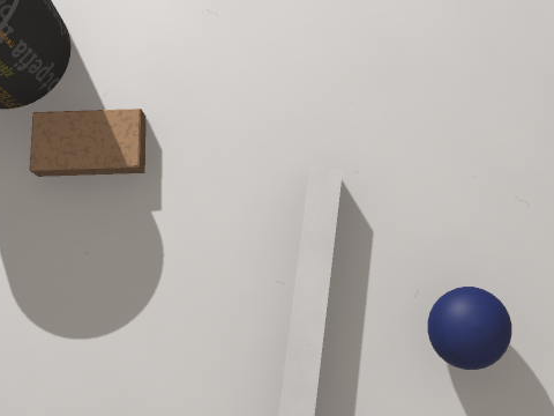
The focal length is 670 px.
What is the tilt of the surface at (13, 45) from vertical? approximately 1 deg
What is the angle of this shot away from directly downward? approximately 13 deg
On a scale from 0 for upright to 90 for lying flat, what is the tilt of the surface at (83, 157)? approximately 90 deg
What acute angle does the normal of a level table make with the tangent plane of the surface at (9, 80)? approximately 2 deg
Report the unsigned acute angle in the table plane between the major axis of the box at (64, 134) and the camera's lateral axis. approximately 1 deg
